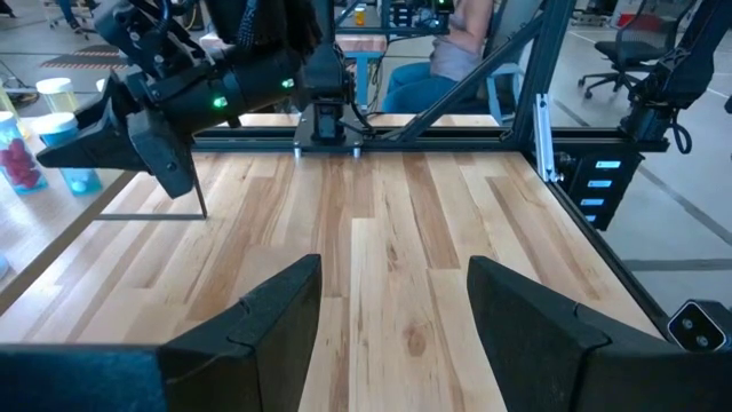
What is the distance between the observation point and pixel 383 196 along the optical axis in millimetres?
567

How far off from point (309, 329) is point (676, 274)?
2066 millimetres

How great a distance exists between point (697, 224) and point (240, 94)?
2.43m

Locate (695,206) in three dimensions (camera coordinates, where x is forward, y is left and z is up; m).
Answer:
(2.030, -1.816, 0.014)

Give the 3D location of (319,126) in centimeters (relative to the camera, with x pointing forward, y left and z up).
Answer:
(66.3, 8.7, 14.8)

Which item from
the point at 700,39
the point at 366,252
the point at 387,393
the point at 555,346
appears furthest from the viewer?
the point at 700,39

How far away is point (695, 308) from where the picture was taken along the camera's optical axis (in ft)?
1.09

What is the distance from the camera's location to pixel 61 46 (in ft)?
13.63

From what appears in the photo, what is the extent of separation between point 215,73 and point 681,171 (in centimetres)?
296.3

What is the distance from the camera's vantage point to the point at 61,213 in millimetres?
282

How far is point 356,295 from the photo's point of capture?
1.333 feet

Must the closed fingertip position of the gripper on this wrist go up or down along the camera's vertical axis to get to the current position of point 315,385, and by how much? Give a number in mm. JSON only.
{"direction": "down", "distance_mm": 135}

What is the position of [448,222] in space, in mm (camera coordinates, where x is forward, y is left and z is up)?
(515, -112, -19)

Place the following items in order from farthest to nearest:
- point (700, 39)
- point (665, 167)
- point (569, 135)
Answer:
point (665, 167)
point (569, 135)
point (700, 39)

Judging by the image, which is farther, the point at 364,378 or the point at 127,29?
the point at 364,378

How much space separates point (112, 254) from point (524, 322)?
51.5 cm

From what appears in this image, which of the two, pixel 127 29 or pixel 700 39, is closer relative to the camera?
pixel 127 29

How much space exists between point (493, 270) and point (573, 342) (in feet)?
0.10

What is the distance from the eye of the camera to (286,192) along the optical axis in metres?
0.57

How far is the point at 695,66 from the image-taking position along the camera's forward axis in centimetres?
59.6

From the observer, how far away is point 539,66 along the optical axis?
23.78 inches

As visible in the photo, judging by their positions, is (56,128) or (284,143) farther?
(284,143)

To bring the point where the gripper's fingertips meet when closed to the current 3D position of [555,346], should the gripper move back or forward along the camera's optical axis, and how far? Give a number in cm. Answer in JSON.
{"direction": "back", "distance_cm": 4.2}

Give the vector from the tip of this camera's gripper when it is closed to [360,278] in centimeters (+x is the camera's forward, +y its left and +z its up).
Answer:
(31.8, 1.9, -6.1)

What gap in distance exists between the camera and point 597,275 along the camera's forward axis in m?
0.43

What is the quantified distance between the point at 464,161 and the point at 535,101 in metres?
0.16

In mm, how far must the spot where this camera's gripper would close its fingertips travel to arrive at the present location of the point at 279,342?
50
